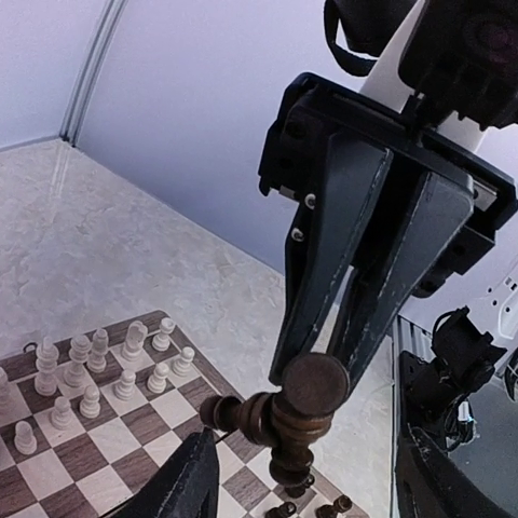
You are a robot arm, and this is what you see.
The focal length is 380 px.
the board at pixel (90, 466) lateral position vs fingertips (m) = 0.145 left
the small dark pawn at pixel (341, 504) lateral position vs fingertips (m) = 0.030 right
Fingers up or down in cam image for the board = down
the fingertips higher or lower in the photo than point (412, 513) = higher
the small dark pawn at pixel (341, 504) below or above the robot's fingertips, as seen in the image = below
